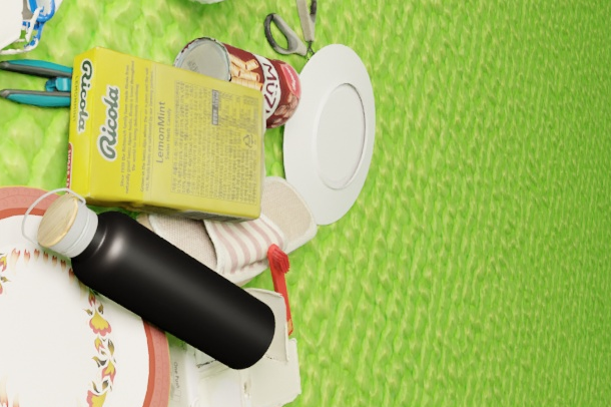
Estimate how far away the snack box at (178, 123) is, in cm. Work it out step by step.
Endpoints: (68, 130), (265, 130)
True size ~ 16.2 cm
Apparent size = 265 - 68 = 197 px
Focal length ~ 920 px
Depth = focal length * true size / apparent size = 920 * 16.2 / 197 = 75.7 cm
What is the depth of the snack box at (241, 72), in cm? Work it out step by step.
Endpoints: (189, 41), (294, 112)
True size ~ 12.2 cm
Apparent size = sqrt((294 - 189)**2 + (112 - 41)**2) = 127 px
Depth = focal length * true size / apparent size = 920 * 12.2 / 127 = 88.4 cm
